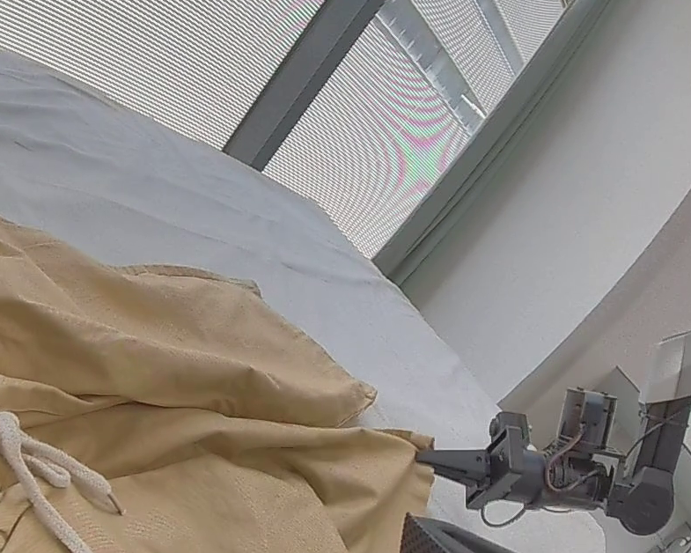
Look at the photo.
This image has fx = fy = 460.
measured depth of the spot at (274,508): 0.29 metres
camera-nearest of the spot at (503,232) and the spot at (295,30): the spot at (295,30)
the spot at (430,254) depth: 2.31 metres
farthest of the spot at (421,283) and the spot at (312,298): the spot at (421,283)
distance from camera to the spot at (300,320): 0.65 metres
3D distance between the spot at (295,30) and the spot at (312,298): 1.11 metres
